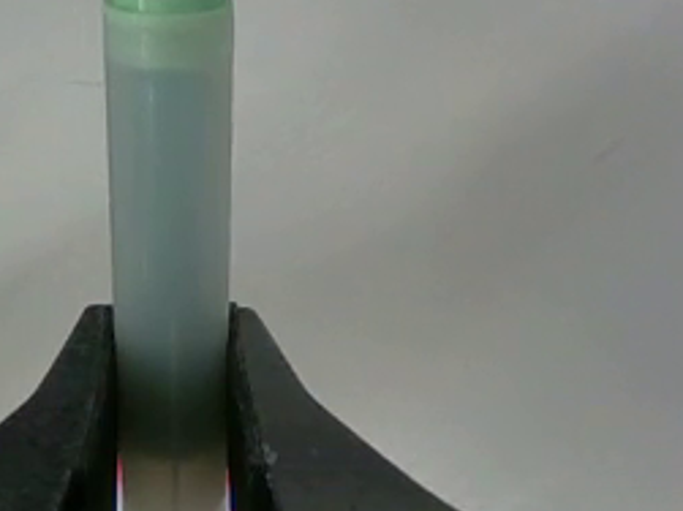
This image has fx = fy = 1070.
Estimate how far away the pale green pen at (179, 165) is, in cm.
11.7
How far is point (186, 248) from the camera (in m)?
0.119
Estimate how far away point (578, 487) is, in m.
0.286
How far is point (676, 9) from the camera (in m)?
0.322
